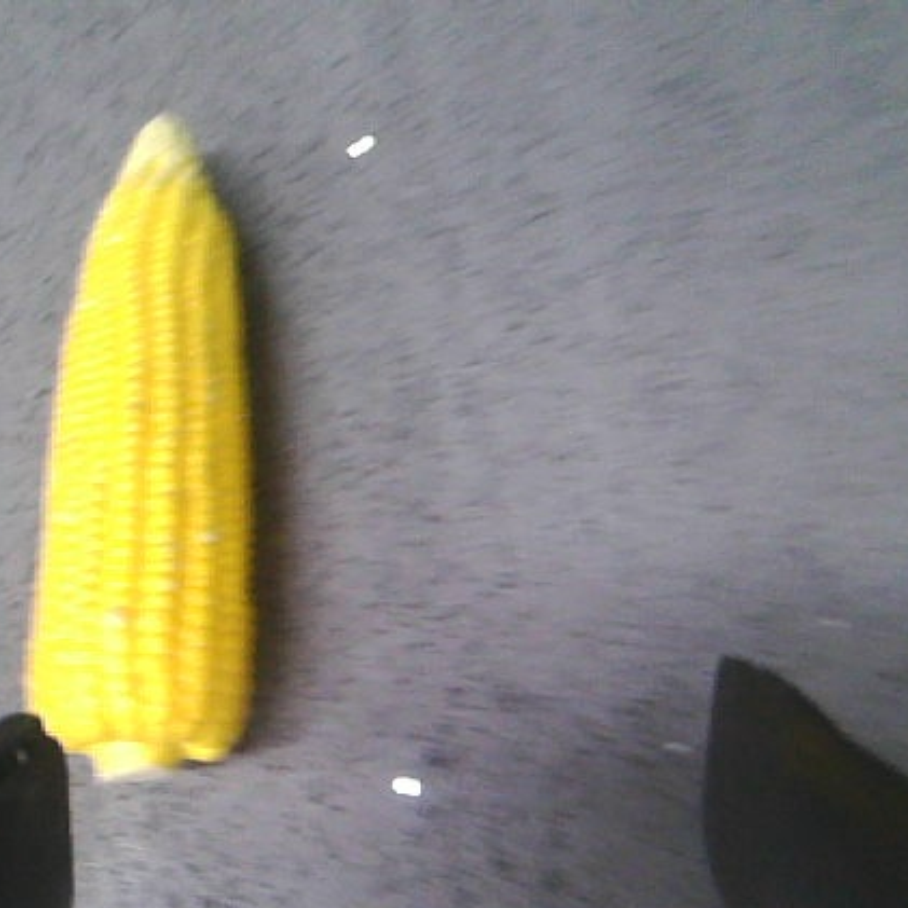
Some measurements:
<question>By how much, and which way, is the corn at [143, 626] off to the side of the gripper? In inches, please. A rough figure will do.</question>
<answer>Maybe 2 inches to the left.</answer>
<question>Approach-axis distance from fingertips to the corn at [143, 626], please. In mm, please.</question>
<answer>Around 109 millimetres forward.</answer>
